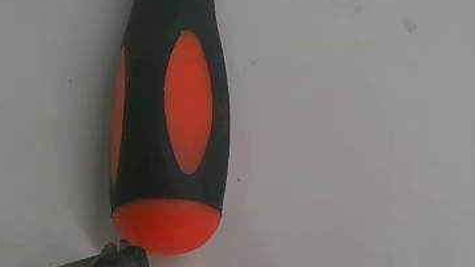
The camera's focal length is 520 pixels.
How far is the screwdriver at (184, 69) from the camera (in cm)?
12.6
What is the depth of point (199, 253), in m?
0.132
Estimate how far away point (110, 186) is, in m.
0.119
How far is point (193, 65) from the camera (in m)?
0.129
